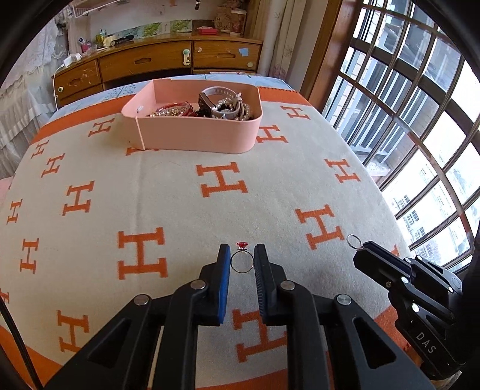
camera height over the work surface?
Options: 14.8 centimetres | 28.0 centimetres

14.8 centimetres

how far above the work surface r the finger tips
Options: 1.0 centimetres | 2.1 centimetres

2.1 centimetres

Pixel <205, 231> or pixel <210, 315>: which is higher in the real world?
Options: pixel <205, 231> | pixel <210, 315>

pixel <210, 315>

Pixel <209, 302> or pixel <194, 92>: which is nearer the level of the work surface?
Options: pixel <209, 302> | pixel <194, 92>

pixel <194, 92>

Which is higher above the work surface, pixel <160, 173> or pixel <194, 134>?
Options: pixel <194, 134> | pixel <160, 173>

pixel <194, 134>

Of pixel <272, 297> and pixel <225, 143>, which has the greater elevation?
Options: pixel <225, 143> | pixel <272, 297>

pixel <272, 297>

